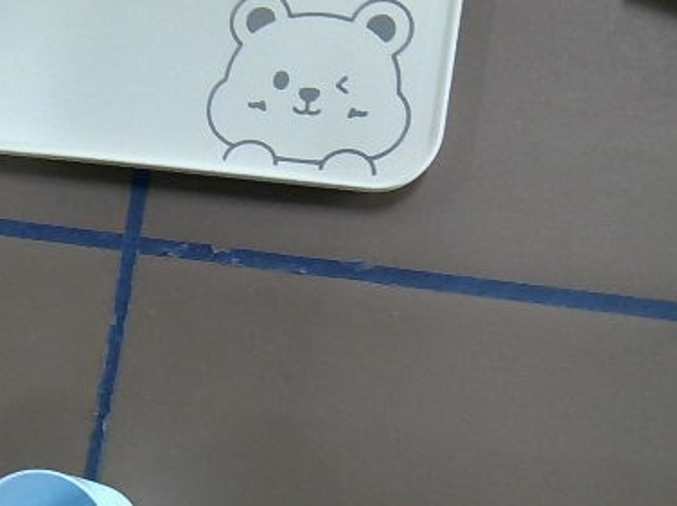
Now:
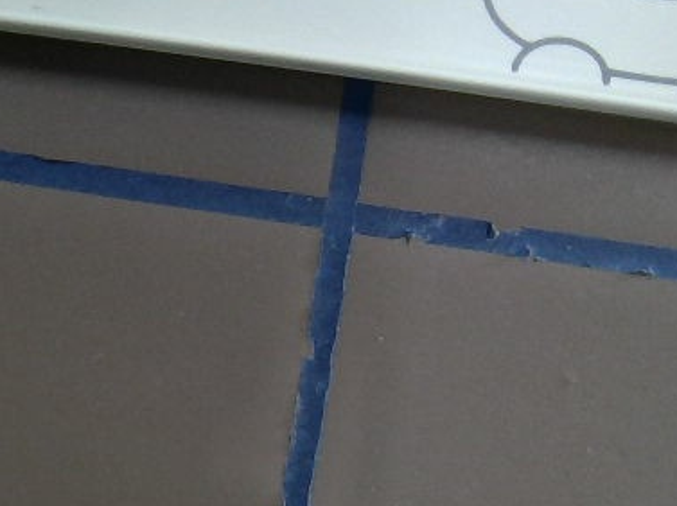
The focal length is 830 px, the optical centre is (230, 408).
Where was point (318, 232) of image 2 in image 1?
[118, 253]
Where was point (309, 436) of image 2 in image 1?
[111, 367]
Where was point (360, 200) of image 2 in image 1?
[141, 234]
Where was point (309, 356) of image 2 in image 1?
[113, 322]
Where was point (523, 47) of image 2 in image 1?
[229, 146]
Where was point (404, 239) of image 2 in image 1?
[166, 256]
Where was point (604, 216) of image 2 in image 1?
[275, 240]
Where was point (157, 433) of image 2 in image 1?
[30, 366]
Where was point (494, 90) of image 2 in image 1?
[211, 172]
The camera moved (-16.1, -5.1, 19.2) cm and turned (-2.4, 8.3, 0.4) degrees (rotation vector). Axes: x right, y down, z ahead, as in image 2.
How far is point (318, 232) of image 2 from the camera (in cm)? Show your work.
In image 1: (118, 253)
Lens distortion: small
Corrected for the turn = (118, 253) rotated by (2.4, -8.3, -0.4) degrees = (-11, 212)
Disparity in x = -11 − 318 = -329 px
Pixels from centre = -11 − 230 = -241 px
Depth = (focal length × move right − pixels from centre × move ahead) / disparity = (830 × (-16.1) − (-241) × 19.2) / (-329) = (-13363 − (-4627.2)) / (-329) = -8735.8 / (-329) = 26.6 cm
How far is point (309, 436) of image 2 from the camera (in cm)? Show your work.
In image 1: (111, 367)
Lens distortion: small
Corrected for the turn = (111, 367) rotated by (2.4, -8.3, -0.4) degrees = (-16, 331)
Disparity in x = -16 − 309 = -325 px
Pixels from centre = -16 − 230 = -246 px
Depth = (focal length × move right − pixels from centre × move ahead) / disparity = (830 × (-16.1) − (-246) × 19.2) / (-325) = (-13363 − (-4723.2)) / (-325) = -8639.8 / (-325) = 26.6 cm
